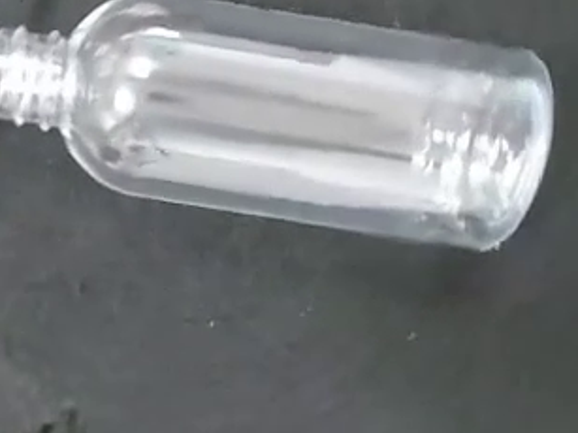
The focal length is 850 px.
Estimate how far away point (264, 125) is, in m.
0.18
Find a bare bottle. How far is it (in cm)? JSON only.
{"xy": [273, 113], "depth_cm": 18.2}
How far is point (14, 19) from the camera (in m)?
0.19
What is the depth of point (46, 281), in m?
0.21
